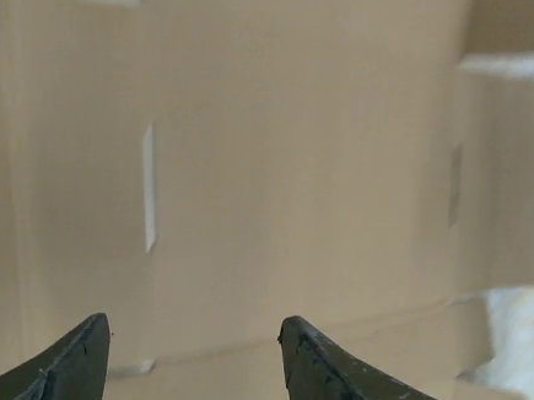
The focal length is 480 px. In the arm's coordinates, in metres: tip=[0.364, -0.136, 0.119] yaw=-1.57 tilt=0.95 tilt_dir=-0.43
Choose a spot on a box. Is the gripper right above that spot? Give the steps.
Box: pixel (222, 156)
Spot straight below the gripper: (102, 299)
Gap right in the picture: about 0.068 m
Gap up in the picture: about 0.075 m
Picture right, in the arm's axes = (cos(yaw), sin(yaw)) = (cos(-1.57), sin(-1.57)) = (0.001, -1.000)
Picture up, in the arm's axes = (-sin(yaw), cos(yaw)) = (1.000, 0.001)
Move = gap right * picture right + gap up * picture up = 0.068 * (0.001, -1.000) + 0.075 * (1.000, 0.001) = (0.075, -0.068) m
Target = tip + move = (0.364, -0.136) + (0.075, -0.068) = (0.439, -0.204) m
Distance to move = sqrt(0.075^2 + (-0.068)^2) = 0.101 m
Lined up (within 0.02 m)? 0.101 >= 0.02, so no
